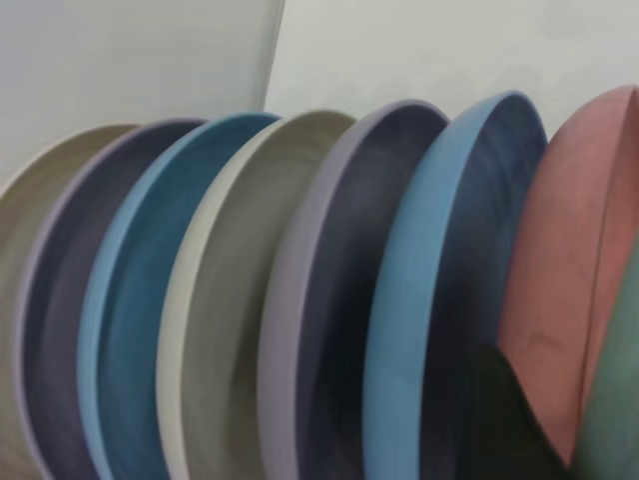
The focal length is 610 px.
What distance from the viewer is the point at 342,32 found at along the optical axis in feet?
1.50

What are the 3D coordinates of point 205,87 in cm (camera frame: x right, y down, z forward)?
(-9.8, -13.0, 49.9)

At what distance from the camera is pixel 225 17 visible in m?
0.50

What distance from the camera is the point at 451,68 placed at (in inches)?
16.23

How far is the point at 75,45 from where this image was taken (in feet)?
1.39

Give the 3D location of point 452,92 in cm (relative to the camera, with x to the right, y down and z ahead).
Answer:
(8.4, -10.2, 40.6)

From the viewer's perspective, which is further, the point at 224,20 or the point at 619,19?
the point at 224,20

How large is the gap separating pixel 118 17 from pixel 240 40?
0.333 feet

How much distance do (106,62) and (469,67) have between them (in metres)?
0.26

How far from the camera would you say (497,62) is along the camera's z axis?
0.40m

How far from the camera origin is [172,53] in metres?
0.48

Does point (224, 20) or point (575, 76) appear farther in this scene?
point (224, 20)

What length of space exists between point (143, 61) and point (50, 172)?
28.2 cm

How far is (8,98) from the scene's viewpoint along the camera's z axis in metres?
0.40

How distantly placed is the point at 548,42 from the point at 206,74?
0.26m

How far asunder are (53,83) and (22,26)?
0.04 meters

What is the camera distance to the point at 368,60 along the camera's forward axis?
0.44 m

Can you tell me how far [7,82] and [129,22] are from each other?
10.2 cm

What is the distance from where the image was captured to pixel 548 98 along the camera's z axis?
1.235 feet

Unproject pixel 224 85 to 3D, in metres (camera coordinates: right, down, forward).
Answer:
(-0.084, -0.134, 0.508)
